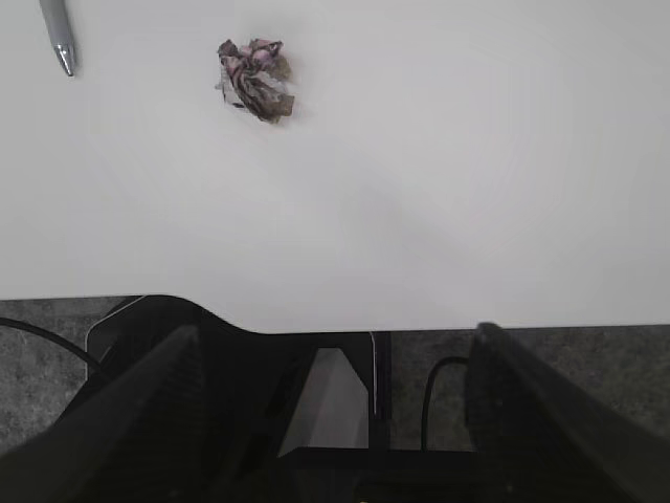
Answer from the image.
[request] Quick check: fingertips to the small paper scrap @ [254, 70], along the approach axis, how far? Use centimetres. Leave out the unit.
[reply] 17.6
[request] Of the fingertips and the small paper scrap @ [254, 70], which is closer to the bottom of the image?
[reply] the fingertips
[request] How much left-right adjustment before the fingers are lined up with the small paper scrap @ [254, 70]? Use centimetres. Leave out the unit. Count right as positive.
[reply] -3.6
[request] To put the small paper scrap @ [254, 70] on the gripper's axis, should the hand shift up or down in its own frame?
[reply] up
